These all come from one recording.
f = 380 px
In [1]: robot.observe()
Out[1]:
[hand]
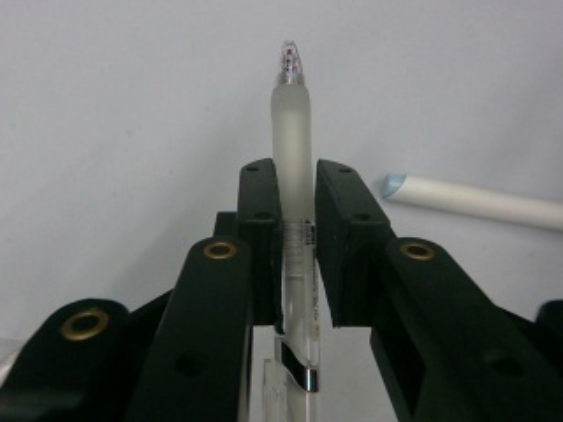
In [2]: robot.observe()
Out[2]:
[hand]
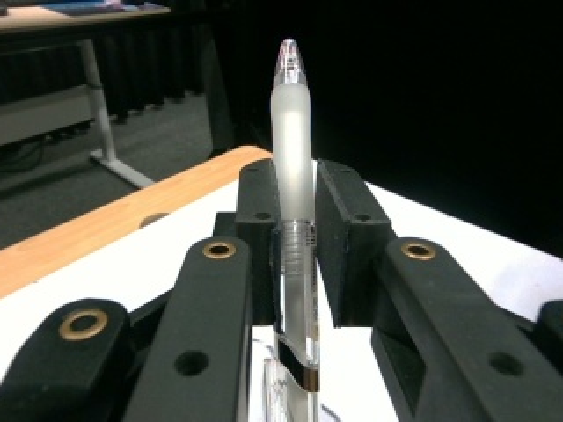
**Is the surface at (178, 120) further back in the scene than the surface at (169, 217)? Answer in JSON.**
{"estimate": true}

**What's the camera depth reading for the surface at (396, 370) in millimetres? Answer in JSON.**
{"estimate_mm": 73}

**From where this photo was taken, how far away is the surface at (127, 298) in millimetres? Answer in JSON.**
{"estimate_mm": 349}

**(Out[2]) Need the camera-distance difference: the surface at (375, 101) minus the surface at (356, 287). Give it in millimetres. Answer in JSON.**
{"estimate_mm": 757}

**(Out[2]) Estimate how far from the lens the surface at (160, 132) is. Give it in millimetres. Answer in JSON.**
{"estimate_mm": 2180}

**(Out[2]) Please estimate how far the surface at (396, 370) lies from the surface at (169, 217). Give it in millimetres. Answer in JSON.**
{"estimate_mm": 413}

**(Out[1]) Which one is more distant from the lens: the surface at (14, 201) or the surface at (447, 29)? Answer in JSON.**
{"estimate": "surface at (447, 29)"}

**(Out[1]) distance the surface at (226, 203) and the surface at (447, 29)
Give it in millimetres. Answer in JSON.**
{"estimate_mm": 172}

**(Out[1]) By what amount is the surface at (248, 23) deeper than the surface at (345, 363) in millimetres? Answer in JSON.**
{"estimate_mm": 62}

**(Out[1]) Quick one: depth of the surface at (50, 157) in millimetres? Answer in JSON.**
{"estimate_mm": 169}

